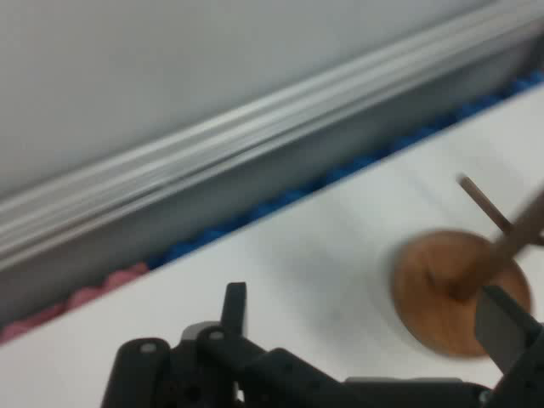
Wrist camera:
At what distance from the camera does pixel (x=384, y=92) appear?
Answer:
65.4 cm
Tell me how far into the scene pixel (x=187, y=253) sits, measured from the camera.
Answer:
67.7 cm
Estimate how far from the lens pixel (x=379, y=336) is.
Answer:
52.0 cm
